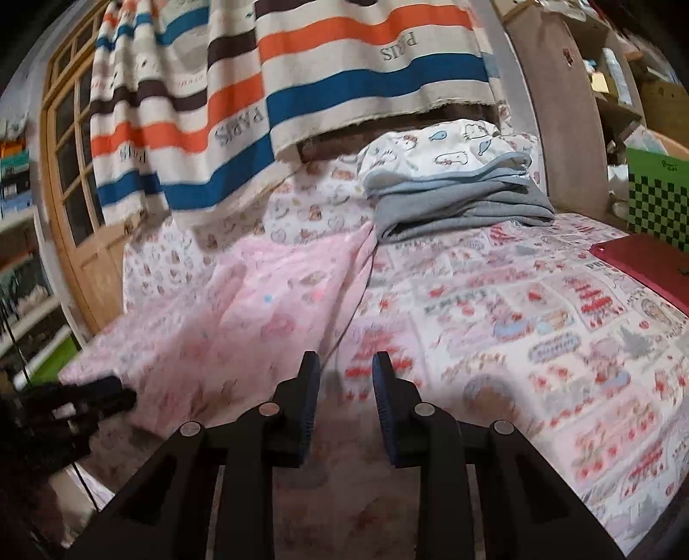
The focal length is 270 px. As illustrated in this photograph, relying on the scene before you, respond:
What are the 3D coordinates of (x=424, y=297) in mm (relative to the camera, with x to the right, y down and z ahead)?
(63, 6, 202)

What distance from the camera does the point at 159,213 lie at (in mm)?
562

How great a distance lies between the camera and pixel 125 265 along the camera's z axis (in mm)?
569

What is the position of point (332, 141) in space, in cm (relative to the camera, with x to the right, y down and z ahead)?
(-3.0, -35.3, 56.5)

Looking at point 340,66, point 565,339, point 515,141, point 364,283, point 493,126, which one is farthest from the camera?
point 515,141

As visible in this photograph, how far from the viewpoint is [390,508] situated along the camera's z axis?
77 mm

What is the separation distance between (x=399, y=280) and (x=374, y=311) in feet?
0.150

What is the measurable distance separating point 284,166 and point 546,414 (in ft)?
1.790

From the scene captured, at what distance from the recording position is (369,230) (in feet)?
1.196

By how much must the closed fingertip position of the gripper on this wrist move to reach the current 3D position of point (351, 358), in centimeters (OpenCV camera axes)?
(0.3, 0.6, 3.0)

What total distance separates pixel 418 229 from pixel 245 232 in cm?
38.9

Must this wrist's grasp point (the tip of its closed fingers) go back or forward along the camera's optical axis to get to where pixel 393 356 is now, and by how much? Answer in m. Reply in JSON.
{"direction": "forward", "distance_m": 0.023}

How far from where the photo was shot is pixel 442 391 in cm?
12.7

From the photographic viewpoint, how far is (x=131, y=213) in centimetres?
46.1

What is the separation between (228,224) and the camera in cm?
54.5

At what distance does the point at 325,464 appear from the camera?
0.104 metres

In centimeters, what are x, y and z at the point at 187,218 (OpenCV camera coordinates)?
(-32.1, -14.5, 46.0)

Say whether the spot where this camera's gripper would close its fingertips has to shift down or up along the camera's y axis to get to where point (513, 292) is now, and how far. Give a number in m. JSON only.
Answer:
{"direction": "up", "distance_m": 0.034}

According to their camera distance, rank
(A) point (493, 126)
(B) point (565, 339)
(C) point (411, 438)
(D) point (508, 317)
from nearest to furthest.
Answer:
(C) point (411, 438), (B) point (565, 339), (D) point (508, 317), (A) point (493, 126)

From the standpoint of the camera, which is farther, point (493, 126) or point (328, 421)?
point (493, 126)

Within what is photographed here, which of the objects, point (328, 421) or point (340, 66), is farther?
point (340, 66)

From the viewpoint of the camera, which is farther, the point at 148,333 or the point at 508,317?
the point at 148,333

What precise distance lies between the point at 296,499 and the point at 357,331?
4.66 inches

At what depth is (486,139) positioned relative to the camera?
29.6 centimetres

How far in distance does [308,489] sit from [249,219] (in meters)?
0.548

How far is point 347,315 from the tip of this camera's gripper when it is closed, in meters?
0.072

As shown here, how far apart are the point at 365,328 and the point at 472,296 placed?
85 millimetres
